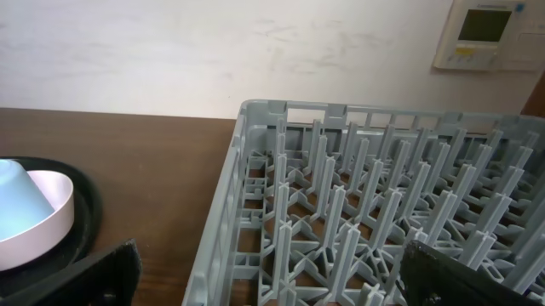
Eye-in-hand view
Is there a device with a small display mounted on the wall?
Yes, a device with a small display is mounted on the wall.
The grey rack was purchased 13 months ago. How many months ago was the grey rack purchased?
The grey rack was purchased 13 months ago.
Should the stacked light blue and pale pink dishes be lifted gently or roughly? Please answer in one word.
Gently.
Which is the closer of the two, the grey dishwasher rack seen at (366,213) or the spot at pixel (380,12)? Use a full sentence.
In this photo, of the grey dishwasher rack seen at (366,213) and the spot at pixel (380,12), the one closer to the camera is the grey dishwasher rack seen at (366,213).
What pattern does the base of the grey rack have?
The base of the grey rack has an open lattice pattern.
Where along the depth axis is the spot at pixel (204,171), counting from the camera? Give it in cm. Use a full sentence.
The distance between the lens and the spot at pixel (204,171) is 43.6 centimeters.
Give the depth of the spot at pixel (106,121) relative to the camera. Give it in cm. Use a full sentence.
The spot at pixel (106,121) is at a depth of 57.2 centimeters.
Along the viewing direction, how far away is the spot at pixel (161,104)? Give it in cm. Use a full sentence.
The range from the camera to the spot at pixel (161,104) is 60.4 centimeters.
